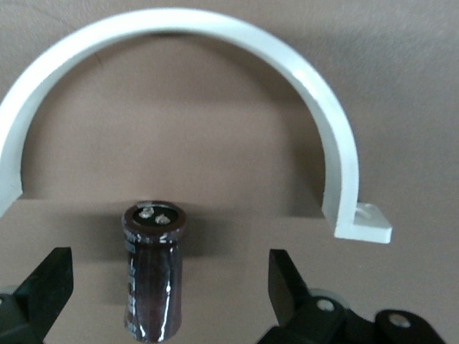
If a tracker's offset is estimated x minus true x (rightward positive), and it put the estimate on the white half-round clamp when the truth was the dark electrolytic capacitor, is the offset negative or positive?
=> positive
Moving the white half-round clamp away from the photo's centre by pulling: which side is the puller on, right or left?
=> right
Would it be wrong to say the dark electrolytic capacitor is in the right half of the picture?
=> yes
